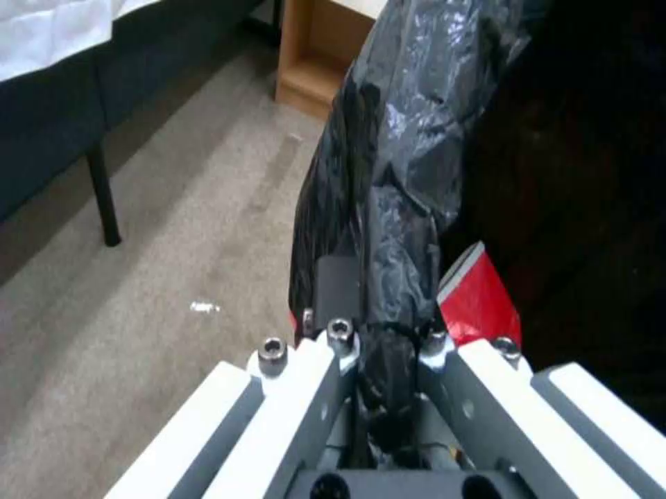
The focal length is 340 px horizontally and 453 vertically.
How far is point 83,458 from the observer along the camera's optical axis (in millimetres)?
434

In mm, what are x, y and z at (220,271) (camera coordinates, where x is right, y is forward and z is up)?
(-217, 659, -34)

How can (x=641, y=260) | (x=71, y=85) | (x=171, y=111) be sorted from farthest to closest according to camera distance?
(x=171, y=111) > (x=71, y=85) > (x=641, y=260)

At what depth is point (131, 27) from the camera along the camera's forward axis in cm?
49.8

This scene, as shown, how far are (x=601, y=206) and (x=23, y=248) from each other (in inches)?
31.04

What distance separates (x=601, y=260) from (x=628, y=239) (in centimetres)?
2.0

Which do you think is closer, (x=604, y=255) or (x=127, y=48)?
(x=604, y=255)

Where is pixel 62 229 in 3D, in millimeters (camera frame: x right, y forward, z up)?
(-494, 615, 25)

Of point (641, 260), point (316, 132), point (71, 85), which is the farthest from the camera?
point (316, 132)

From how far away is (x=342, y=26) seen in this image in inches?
47.90

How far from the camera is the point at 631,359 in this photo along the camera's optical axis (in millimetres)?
221

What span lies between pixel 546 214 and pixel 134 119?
3.011 feet

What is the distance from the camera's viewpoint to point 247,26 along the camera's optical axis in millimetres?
1325

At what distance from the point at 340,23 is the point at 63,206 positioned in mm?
962

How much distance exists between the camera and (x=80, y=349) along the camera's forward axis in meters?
0.508

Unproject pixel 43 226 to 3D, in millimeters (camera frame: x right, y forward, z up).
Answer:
(-523, 607, 29)

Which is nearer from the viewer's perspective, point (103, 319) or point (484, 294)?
point (484, 294)

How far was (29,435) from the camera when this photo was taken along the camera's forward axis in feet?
1.421

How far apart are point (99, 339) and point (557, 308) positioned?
604mm

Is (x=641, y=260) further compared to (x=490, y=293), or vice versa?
(x=490, y=293)

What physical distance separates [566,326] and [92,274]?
67.8cm

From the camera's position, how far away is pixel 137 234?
2.147 feet

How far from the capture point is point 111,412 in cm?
47.3
